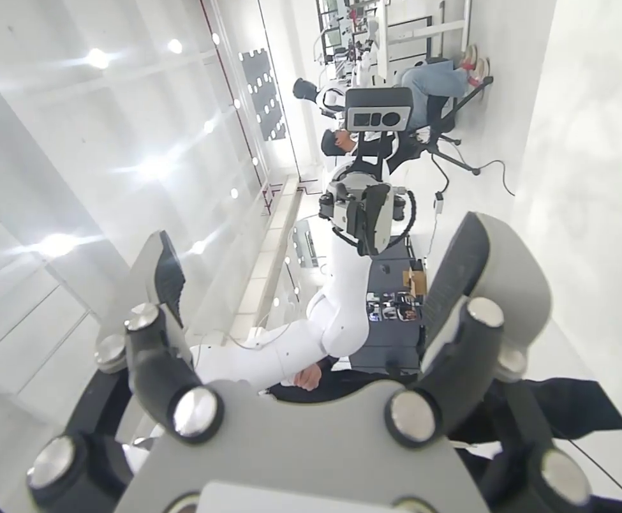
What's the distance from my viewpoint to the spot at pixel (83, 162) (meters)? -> roughly 3.48 meters
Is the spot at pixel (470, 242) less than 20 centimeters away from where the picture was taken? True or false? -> true
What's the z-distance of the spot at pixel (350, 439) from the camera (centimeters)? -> roughly 6 centimeters
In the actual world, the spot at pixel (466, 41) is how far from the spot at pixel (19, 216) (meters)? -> roughly 4.93 meters
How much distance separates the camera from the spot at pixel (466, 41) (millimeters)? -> roughly 1916 millimeters
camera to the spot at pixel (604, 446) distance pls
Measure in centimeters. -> roughly 140 centimeters
